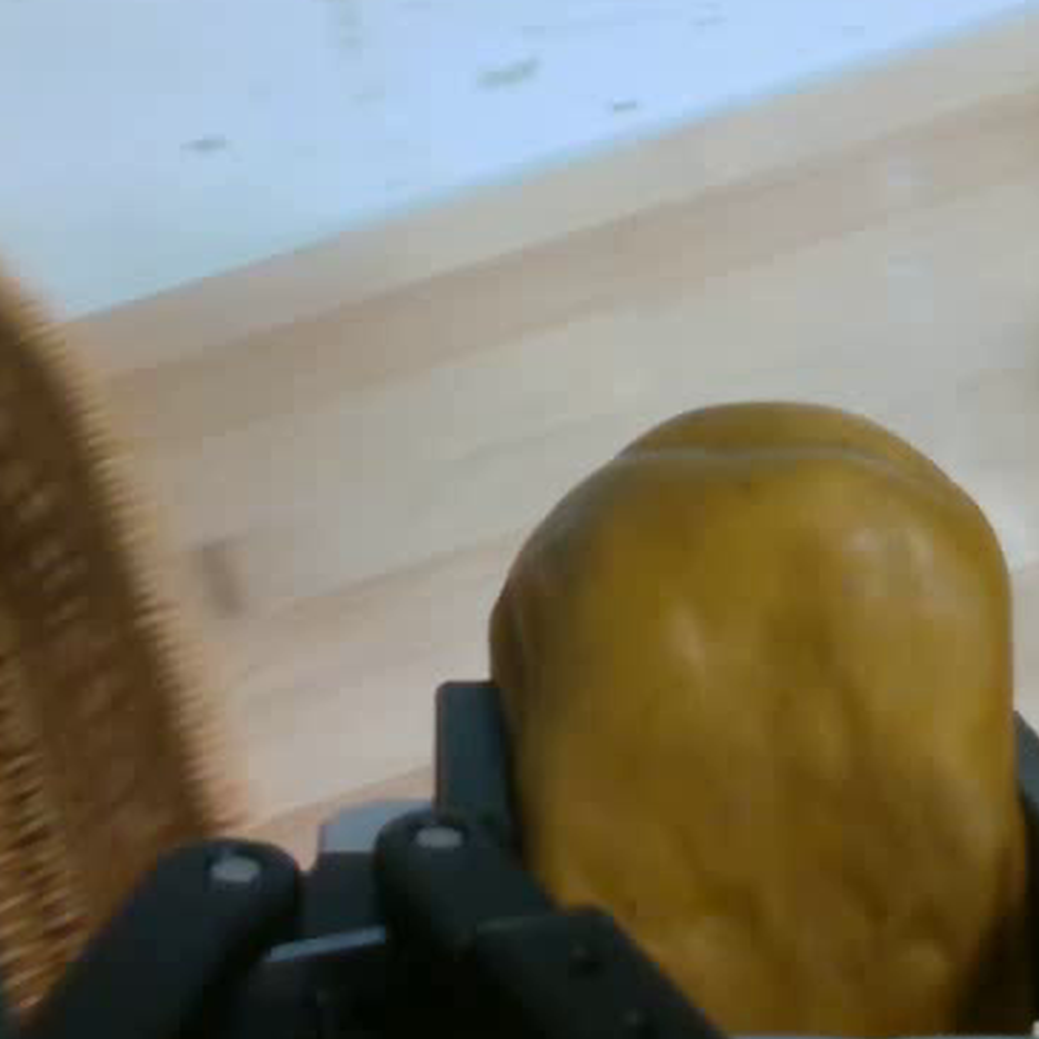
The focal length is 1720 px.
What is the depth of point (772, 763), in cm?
14.7
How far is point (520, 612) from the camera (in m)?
0.16
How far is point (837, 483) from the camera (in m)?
0.15
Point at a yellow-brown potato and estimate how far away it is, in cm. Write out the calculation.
Pixel: (760, 720)
Edges: (512, 736), (1011, 711)
Apparent span = sqrt((1011 - 512)**2 + (736 - 711)**2) = 500 px
Physical span ~ 4.3 cm
Depth = focal length * physical span / apparent span = 1720 * 4.3 / 500 = 14.8 cm
